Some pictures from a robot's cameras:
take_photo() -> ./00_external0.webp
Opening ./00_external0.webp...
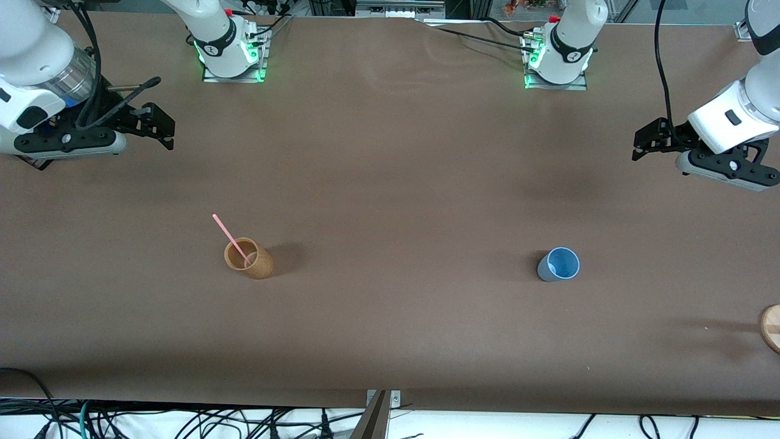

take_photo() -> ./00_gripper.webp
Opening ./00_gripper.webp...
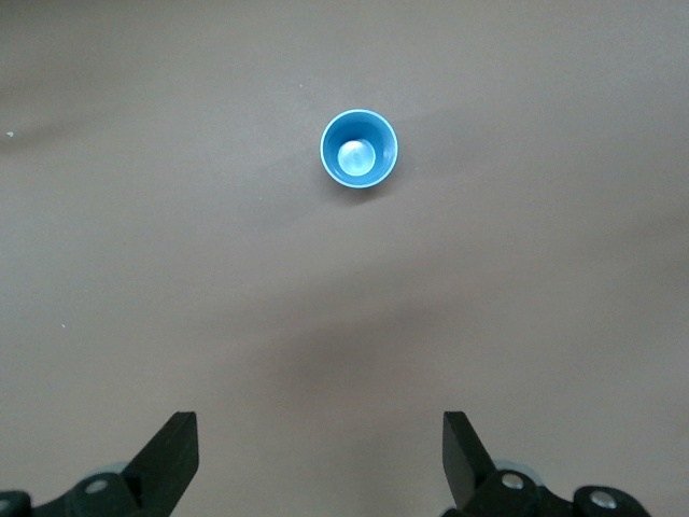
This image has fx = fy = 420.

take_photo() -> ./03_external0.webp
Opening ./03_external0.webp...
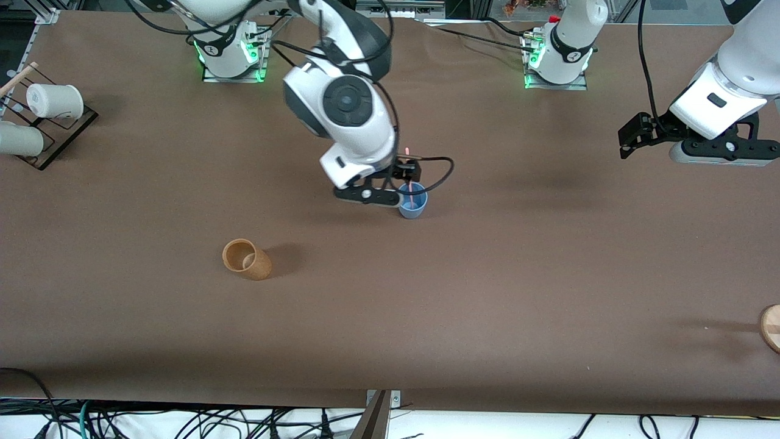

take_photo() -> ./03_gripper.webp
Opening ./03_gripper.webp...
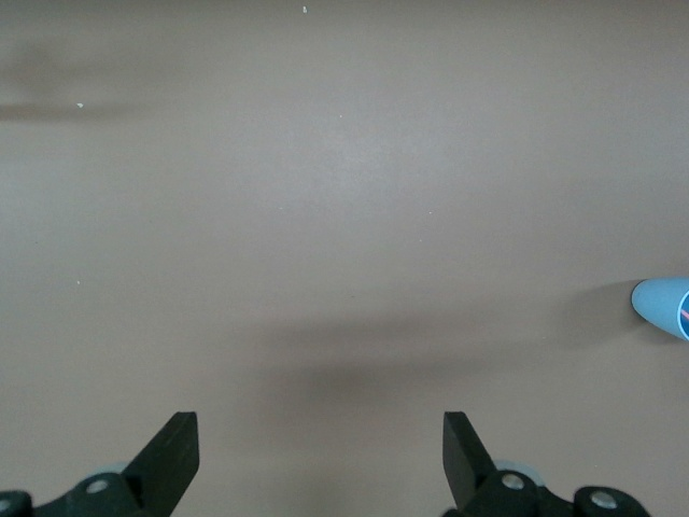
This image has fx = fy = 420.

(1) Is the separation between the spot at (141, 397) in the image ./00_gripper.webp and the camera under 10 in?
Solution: no
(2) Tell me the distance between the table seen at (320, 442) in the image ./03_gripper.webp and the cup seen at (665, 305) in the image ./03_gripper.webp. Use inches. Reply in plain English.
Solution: Best guess: 18.8 in.
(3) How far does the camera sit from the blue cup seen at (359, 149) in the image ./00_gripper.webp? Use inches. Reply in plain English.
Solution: 20.5 in.
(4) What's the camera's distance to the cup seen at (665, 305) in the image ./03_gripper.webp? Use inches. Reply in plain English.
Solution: 19.2 in, roughly.
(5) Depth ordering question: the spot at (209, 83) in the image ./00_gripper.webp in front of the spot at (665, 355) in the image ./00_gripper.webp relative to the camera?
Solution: yes
